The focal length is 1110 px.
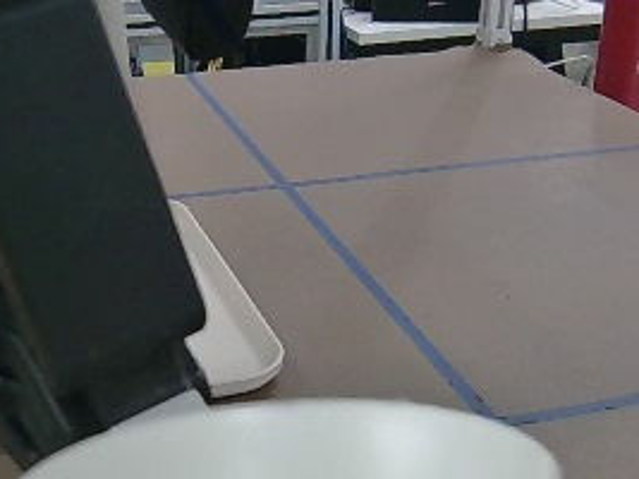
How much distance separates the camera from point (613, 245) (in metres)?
0.84

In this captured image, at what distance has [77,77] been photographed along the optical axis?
0.18 metres

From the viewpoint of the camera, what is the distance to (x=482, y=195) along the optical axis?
94.0 cm

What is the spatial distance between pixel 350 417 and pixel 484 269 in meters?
0.68

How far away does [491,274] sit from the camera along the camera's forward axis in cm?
79.1

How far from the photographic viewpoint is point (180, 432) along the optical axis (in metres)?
0.12

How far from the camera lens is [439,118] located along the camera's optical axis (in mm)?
1139

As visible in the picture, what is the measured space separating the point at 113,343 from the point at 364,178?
2.621 ft

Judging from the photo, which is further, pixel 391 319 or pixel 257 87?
pixel 257 87

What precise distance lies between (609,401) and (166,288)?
0.48 m

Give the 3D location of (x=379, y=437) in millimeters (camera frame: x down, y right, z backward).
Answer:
(23, 7, -126)

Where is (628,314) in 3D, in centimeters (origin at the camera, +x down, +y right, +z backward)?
(5.0, 20.0, -73.0)

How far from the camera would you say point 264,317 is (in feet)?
2.38

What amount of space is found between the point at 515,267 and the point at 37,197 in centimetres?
64.8

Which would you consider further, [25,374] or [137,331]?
[25,374]

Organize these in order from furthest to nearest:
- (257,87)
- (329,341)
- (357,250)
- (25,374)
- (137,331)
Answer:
(257,87) > (357,250) > (329,341) > (25,374) > (137,331)

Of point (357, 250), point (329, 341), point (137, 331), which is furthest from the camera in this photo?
point (357, 250)

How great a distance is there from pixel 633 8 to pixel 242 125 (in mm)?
467

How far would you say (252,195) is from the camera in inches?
37.01

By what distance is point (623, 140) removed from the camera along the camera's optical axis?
1079 millimetres

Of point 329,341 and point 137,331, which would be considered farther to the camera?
point 329,341

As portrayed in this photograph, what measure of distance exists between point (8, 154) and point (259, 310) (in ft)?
1.85

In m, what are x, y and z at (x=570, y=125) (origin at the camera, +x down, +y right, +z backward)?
(-0.110, 0.246, -1.120)
